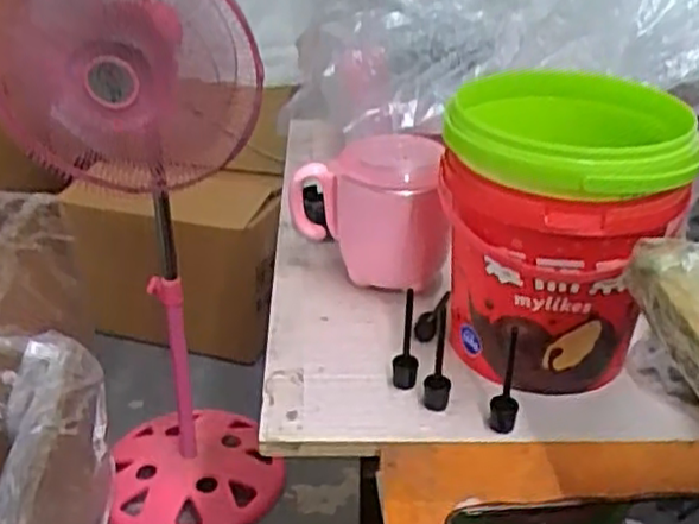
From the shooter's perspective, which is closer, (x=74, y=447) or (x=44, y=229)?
(x=74, y=447)

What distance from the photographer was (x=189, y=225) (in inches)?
62.09

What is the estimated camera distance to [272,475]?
1.381 meters

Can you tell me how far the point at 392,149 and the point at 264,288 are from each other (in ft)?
3.657

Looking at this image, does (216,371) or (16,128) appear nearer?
(16,128)

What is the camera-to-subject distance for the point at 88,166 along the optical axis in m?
1.079

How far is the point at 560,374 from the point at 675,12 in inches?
9.65

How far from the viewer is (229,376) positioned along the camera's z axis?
5.500 ft

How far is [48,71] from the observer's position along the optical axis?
1.031 meters

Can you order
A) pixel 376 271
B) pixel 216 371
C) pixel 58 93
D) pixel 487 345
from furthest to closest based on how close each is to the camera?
pixel 216 371 → pixel 58 93 → pixel 376 271 → pixel 487 345

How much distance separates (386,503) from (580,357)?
140 mm

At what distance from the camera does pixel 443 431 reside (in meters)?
0.465

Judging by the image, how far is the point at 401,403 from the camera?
483mm

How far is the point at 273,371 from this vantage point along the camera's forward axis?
19.64 inches

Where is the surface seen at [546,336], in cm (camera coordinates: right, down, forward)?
(10.8, 4.1, 46.7)

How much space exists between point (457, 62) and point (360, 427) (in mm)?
301

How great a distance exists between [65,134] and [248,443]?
2.033 feet

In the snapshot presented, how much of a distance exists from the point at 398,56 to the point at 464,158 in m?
0.261

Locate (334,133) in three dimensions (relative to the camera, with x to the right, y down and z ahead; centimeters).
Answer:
(-1.5, -12.2, 80.3)

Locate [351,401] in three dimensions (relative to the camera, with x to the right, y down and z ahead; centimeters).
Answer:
(0.1, 7.9, 48.4)

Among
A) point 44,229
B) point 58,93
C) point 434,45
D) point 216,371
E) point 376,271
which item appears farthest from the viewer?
point 216,371

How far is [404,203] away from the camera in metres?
0.529

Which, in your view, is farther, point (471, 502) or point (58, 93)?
point (58, 93)
